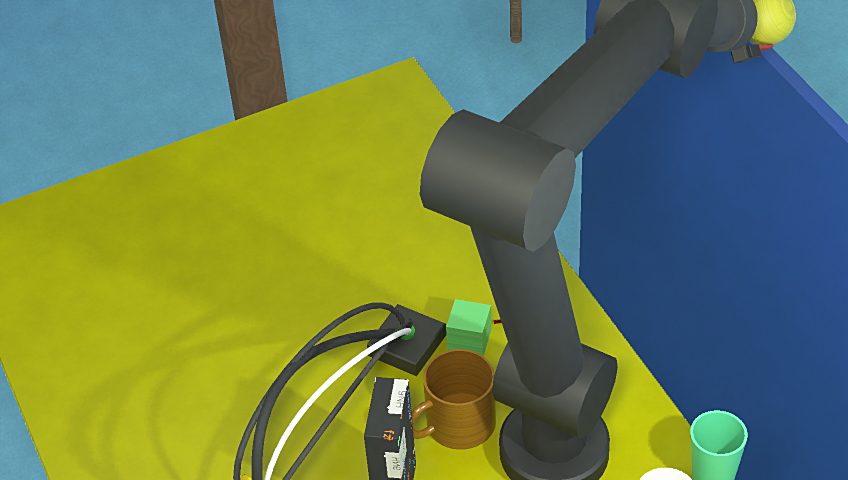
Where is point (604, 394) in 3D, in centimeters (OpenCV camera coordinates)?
(21.0, 18.0, 198.2)

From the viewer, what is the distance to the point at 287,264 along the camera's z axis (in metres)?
2.326

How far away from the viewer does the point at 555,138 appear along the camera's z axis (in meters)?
1.630

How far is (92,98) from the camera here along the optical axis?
399.9 cm

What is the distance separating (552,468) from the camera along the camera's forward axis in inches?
80.04

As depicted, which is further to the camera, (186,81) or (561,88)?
(186,81)

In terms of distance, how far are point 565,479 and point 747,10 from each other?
61.1 centimetres

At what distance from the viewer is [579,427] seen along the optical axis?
194.0cm

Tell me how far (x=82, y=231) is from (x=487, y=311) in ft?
1.982

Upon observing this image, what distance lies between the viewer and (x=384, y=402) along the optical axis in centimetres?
194.4

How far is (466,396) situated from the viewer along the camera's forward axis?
215.2cm

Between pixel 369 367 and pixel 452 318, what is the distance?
0.635 feet

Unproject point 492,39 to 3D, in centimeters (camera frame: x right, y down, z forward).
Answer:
(16.4, -48.0, 407.4)

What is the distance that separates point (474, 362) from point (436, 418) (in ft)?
0.283

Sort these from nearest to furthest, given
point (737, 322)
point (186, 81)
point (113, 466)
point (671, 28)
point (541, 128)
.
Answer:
point (541, 128)
point (671, 28)
point (113, 466)
point (737, 322)
point (186, 81)

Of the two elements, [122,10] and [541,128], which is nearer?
[541,128]

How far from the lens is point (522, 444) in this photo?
2059 mm
